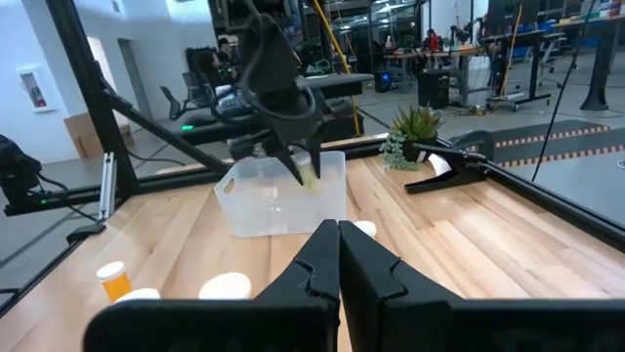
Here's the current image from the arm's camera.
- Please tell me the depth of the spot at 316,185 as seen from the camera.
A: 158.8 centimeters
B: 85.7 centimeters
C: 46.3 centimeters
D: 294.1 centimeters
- C
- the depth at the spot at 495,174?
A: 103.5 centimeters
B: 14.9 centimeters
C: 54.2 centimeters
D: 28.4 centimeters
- C
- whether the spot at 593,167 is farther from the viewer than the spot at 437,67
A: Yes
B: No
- B
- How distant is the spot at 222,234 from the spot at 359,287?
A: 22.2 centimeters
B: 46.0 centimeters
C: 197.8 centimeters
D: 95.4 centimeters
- B
